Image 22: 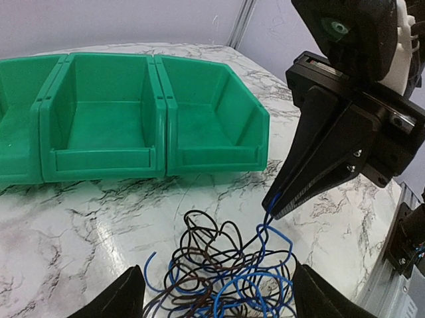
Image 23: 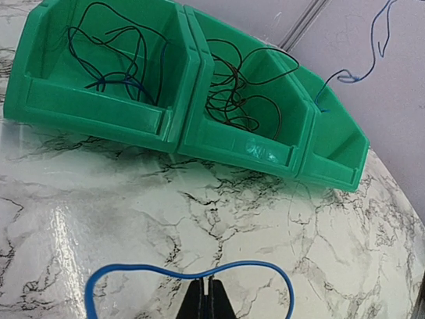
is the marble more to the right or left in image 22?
left
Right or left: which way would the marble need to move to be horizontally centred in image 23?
right
